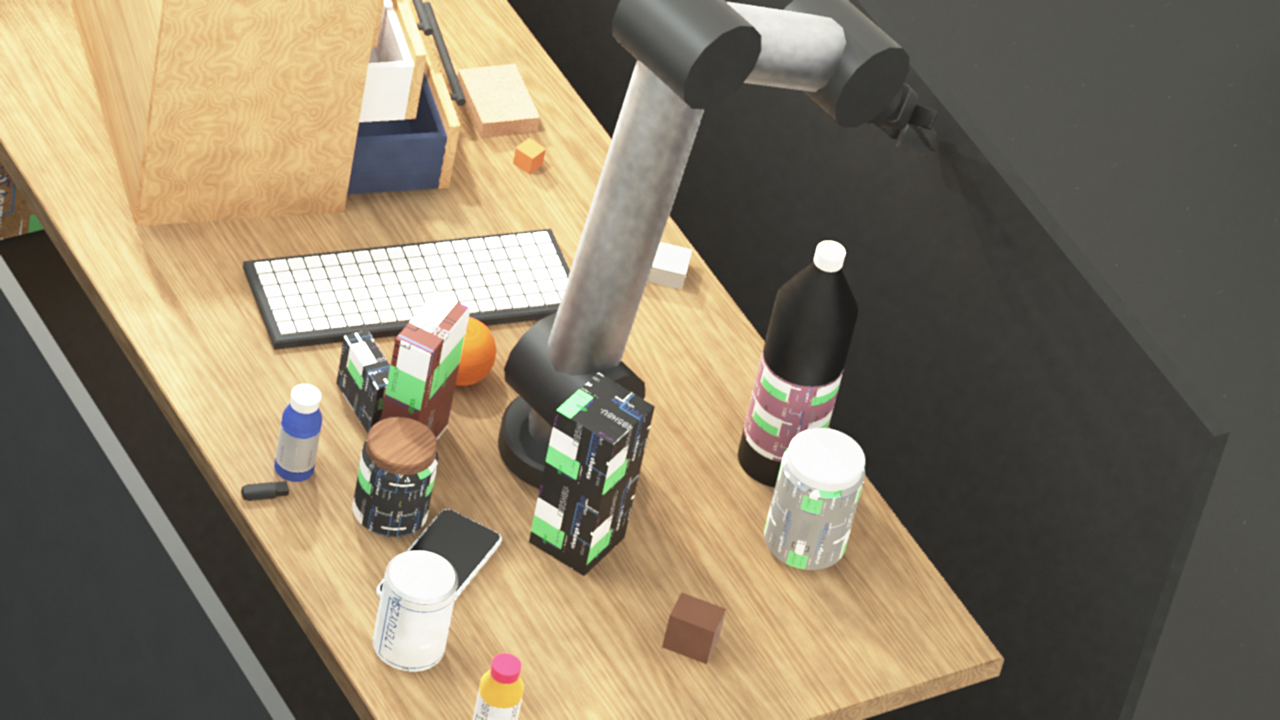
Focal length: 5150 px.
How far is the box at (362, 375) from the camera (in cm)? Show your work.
True span ≈ 8.9 cm
Endpoints: (356, 415), (369, 334)
Span in pixels = sqrt((369 - 356)^2 + (415 - 334)^2) = 82 px
Distance from the camera = focal length * true span / span in pixels = 5150 * 8.9 / 82 = 559.0 cm
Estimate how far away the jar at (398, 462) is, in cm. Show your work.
True span ≈ 12.6 cm
Endpoints: (384, 535), (407, 418)
Span in pixels = sqrt((407 - 384)^2 + (535 - 418)^2) = 119 px
Distance from the camera = focal length * true span / span in pixels = 5150 * 12.6 / 119 = 545.3 cm
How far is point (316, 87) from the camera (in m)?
5.593
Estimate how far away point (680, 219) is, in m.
6.203
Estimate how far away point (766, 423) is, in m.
5.484
